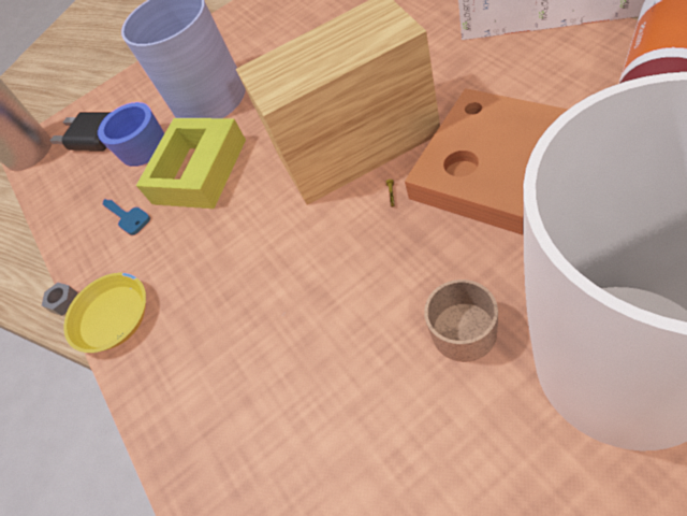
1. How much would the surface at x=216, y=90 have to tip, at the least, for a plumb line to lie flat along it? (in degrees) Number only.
0
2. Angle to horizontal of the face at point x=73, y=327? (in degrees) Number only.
59
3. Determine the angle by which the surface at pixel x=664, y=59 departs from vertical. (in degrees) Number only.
78
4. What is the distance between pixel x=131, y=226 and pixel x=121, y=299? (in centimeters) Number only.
6
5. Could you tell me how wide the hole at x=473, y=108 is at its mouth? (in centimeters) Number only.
1
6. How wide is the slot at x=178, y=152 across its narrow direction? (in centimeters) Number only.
3
